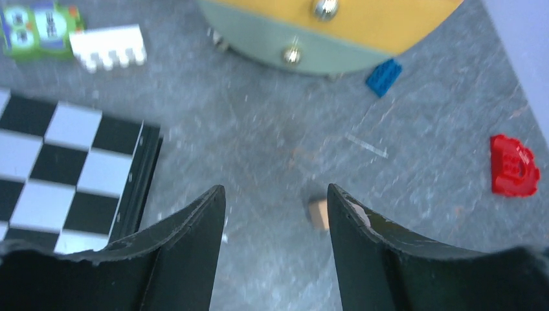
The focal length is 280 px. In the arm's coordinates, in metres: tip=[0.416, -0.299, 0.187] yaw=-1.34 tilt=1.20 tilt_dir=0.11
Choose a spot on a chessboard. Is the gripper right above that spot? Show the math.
Chessboard: pixel (59, 168)
Where the gripper would land: (232, 217)
Offset right in the picture ≈ -0.154 m
Offset up in the picture ≈ 0.033 m
Picture right, in the arm's axes = (cos(yaw), sin(yaw)) = (cos(-1.34), sin(-1.34)) = (0.229, -0.973)
Picture up, in the arm's axes = (-sin(yaw), cos(yaw)) = (0.973, 0.229)
Move = offset right × picture right + offset up × picture up = -0.154 × (0.229, -0.973) + 0.033 × (0.973, 0.229) = (-0.003, 0.157) m
Target = tip + move = (0.416, -0.299) + (-0.003, 0.157) = (0.413, -0.142) m
Distance to move = √((-0.003)² + 0.157²) = 0.157 m
Lined up (within 0.02 m)? 0.157 ≥ 0.02, so no
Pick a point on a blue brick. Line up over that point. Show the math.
Blue brick: pixel (384, 77)
Where the gripper would land: (232, 217)
Offset right in the picture ≈ 0.207 m
Offset up in the picture ≈ 0.201 m
Picture right, in the arm's axes = (cos(yaw), sin(yaw)) = (cos(-1.34), sin(-1.34)) = (0.229, -0.973)
Picture up, in the arm's axes = (-sin(yaw), cos(yaw)) = (0.973, 0.229)
Move = offset right × picture right + offset up × picture up = 0.207 × (0.229, -0.973) + 0.201 × (0.973, 0.229) = (0.243, -0.155) m
Target = tip + move = (0.416, -0.299) + (0.243, -0.155) = (0.659, -0.454) m
Distance to move = √(0.243² + (-0.155)²) = 0.288 m
Lined up already (within 0.02 m)? 0.288 ≥ 0.02, so no
